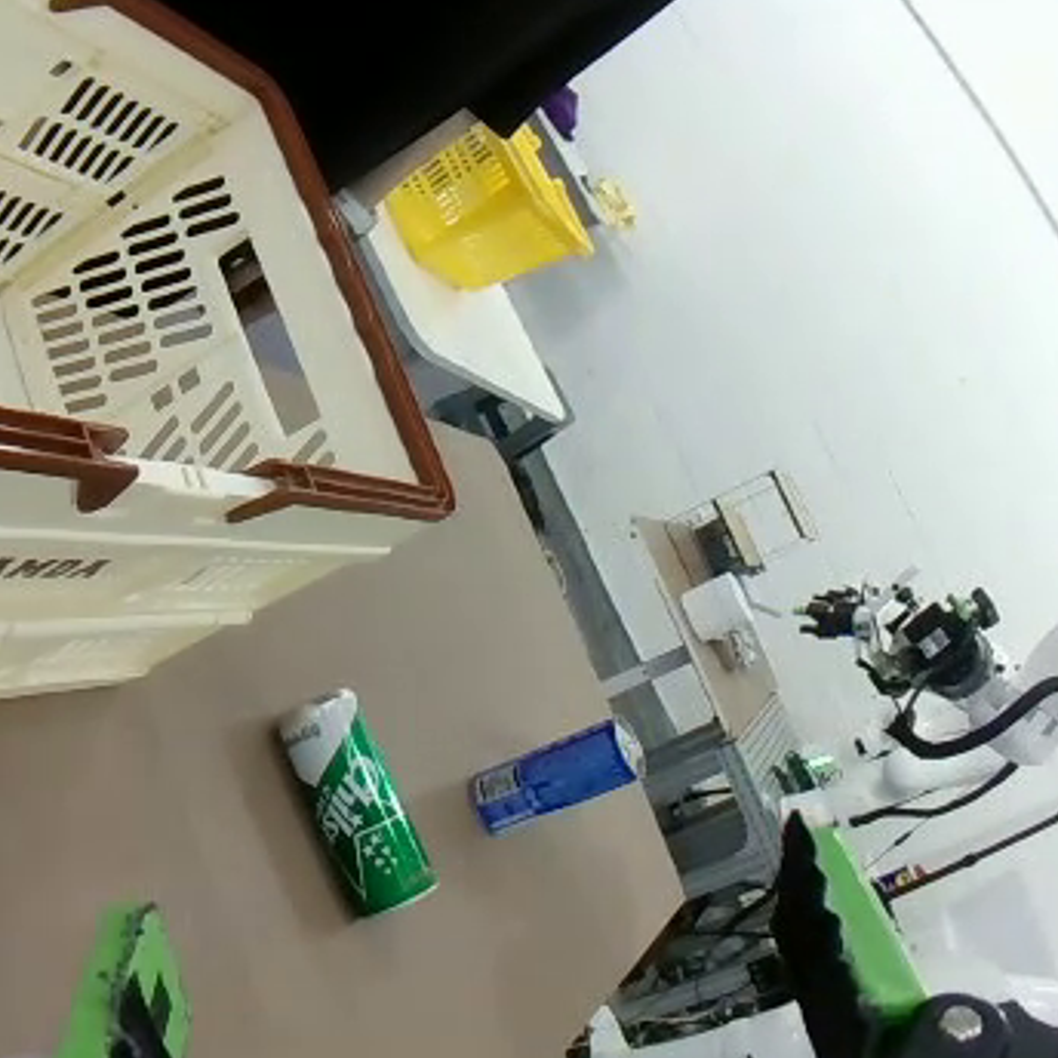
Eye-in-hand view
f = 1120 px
**If the blue can @ (595, 761) is tapped gently on its right side as the camera sees it, so it shifts a bit, are the green can @ (376, 853) and the blue can @ (595, 761) closer together or further apart afterwards?**
closer together

**If the blue can @ (595, 761) and the green can @ (376, 853) were accidentally swapped, on which side of the blue can @ (595, 761) would the green can @ (376, 853) then be, right or left?**
right

